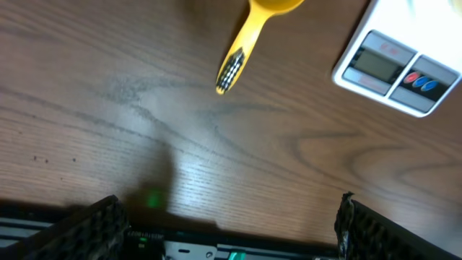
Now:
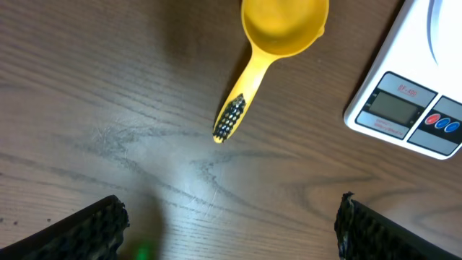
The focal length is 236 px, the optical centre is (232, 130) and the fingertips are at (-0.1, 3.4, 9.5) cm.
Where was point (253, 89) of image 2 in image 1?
[251, 43]
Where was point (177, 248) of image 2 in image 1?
[183, 190]
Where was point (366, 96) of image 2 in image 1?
[352, 53]
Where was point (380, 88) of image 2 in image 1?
[365, 45]
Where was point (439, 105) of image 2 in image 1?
[418, 64]
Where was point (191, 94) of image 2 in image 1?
[197, 48]
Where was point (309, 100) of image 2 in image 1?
[301, 57]
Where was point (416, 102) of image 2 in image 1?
[396, 61]
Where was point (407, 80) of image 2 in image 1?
[389, 39]
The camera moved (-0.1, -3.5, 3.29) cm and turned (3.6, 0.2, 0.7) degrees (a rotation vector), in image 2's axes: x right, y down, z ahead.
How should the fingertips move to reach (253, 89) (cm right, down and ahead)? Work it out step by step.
Match in image 1: (251, 43)
Lens distortion: small
With the camera's turn undone = (251, 43) rotated by (-3.6, -0.2, -0.7) degrees = (249, 59)
Disparity in y = 59 − 89 = -30 px
Pixels from centre = 59 − 130 = -71 px
Depth = (focal length × move down − pixels from centre × move ahead) / disparity = (236 × (-3.5) − (-71) × 3.29) / (-30) = (-826 − (-233.59)) / (-30) = -592.41 / (-30) = 19.7 cm
Right of the camera = (x − centre x) × depth / focal length = (253 − 232) × 19.7 / 236 = 1.8 cm
Down from the camera = (y − centre y) × depth / focal length = (89 − 130) × 19.7 / 236 = -3.4 cm
From the fingertips = (right, down, depth) − fingertips = (1.8, -3.4, 19.7) − (-0.1, 3.4, 9.5) = (1.9, -6.8, 10.2) cm
Would closing now pinch that exact spot? no
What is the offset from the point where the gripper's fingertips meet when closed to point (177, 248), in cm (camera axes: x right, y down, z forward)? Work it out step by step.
Match in image 1: (183, 190)
Lens distortion: small
With the camera's turn undone = (183, 190) rotated by (-3.6, -0.2, -0.7) degrees = (182, 207)
Disparity in y = 207 − 248 = -41 px
Pixels from centre = 207 − 130 = 77 px
Depth = (focal length × move down − pixels from centre × move ahead) / disparity = (236 × (-3.5) − 77 × 3.29) / (-41) = (-826 − 253.33) / (-41) = -1079.33 / (-41) = 26.3 cm
Right of the camera ≈ -6.3 cm
Down from the camera ≈ 13.3 cm
From the fingertips = (right, down, depth) − fingertips = (-6.3, 13.3, 26.3) − (-0.1, 3.4, 9.5) = (-6.2, 9.9, 16.8) cm
Would closing now pinch that exact spot? no
